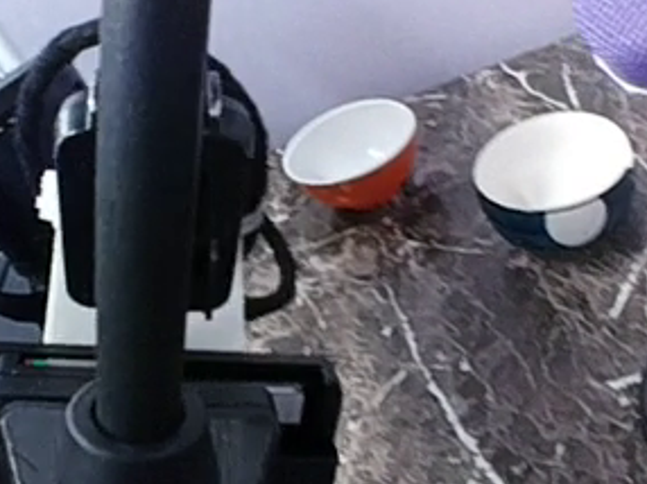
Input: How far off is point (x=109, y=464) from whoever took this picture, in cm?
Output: Point (x=109, y=464) sits about 9.1 cm away.
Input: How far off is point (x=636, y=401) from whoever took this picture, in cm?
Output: Point (x=636, y=401) sits about 42.5 cm away.
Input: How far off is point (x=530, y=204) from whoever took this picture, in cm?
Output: Point (x=530, y=204) sits about 53.2 cm away.
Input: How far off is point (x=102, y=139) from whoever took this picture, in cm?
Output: Point (x=102, y=139) sits about 7.9 cm away.
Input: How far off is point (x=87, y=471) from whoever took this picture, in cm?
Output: Point (x=87, y=471) sits about 9.2 cm away.
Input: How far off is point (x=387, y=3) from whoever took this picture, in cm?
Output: Point (x=387, y=3) sits about 77.9 cm away.
